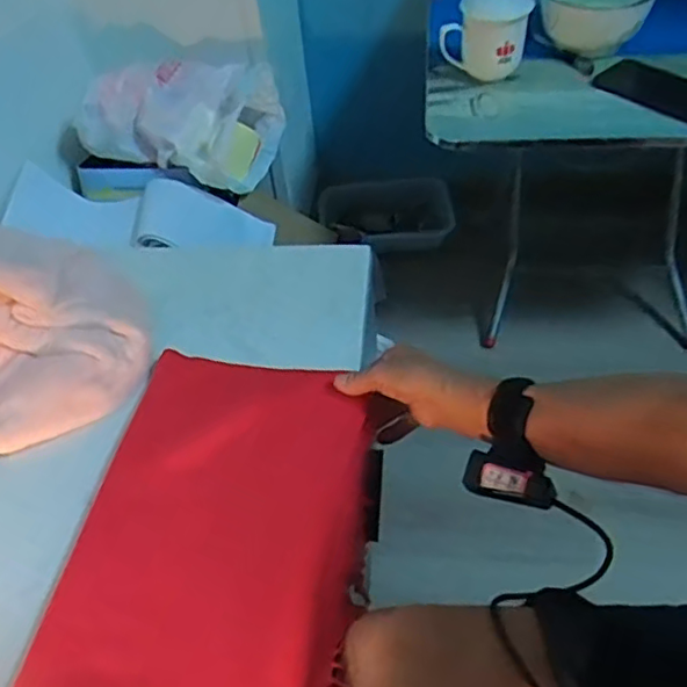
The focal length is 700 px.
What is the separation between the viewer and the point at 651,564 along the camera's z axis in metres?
0.972

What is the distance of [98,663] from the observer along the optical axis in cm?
52.2

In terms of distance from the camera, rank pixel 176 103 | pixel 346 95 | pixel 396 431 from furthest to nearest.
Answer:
1. pixel 346 95
2. pixel 176 103
3. pixel 396 431

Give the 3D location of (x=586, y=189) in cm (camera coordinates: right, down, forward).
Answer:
(45.2, -28.6, 131.4)

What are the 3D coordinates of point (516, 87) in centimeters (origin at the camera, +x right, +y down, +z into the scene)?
(23.5, -34.6, 95.6)

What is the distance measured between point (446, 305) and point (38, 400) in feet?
3.187

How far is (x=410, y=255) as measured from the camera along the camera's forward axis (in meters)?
1.498

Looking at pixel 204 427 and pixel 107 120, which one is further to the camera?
pixel 107 120

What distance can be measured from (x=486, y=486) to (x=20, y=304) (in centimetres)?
50.4

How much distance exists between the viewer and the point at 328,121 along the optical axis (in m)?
1.605

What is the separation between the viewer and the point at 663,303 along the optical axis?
1372mm

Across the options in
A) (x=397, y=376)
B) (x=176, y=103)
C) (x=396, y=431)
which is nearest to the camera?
(x=397, y=376)

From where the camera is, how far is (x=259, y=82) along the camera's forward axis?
1.065m

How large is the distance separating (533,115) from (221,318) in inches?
18.59

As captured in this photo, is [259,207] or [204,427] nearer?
[204,427]

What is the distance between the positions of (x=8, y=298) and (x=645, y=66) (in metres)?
0.867

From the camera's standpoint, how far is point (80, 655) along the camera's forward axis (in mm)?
525

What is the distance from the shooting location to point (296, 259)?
0.839 meters

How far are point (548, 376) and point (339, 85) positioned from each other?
2.491 feet

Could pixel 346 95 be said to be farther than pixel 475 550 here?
Yes

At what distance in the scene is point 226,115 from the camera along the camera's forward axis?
1015mm

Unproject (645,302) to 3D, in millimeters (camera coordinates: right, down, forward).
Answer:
(606, -83, 1418)

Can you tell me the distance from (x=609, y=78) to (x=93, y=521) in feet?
2.766
